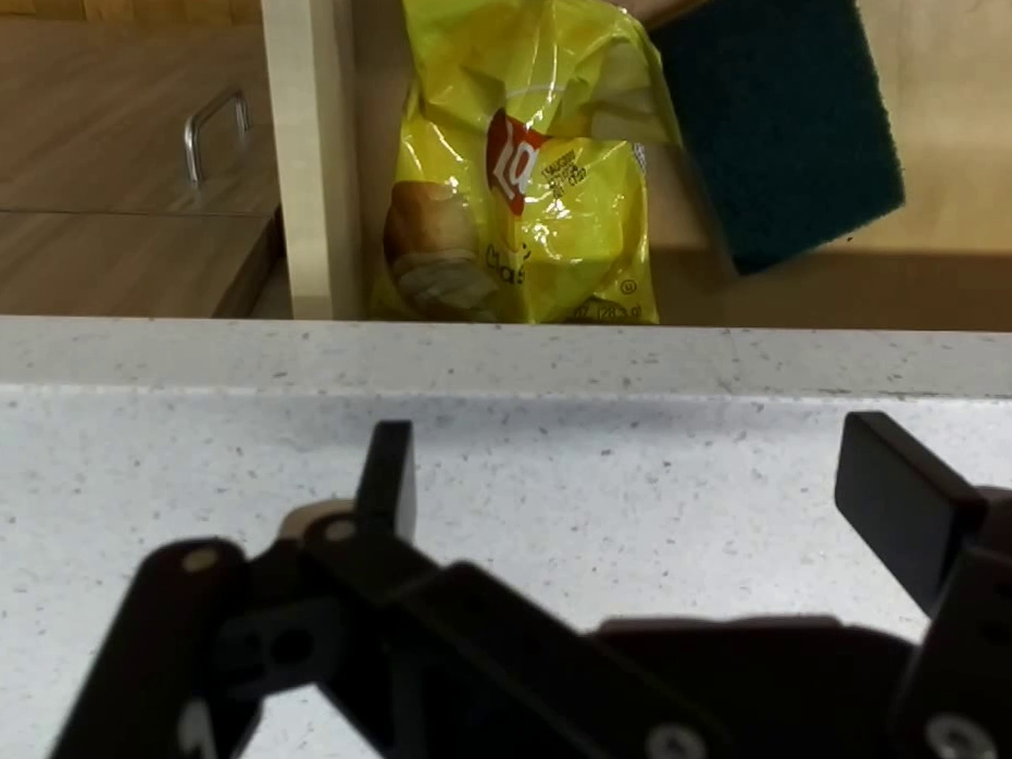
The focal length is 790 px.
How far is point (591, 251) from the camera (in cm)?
31.3
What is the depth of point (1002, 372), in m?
0.210
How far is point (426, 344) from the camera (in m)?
0.215
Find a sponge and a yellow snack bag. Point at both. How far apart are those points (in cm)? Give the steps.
Sponge: pixel (762, 50), depth ≈ 28.0 cm
Yellow snack bag: pixel (516, 246), depth ≈ 28.4 cm
Offset in the image plane ≈ 11.0 cm
Depth offset = 28.4 - 28.0 = 0.4 cm
Straight-line distance = sqrt(offset in the image plane^2 + depth offset^2) = sqrt(11.0^2 + 0.4^2) = 11.0 cm
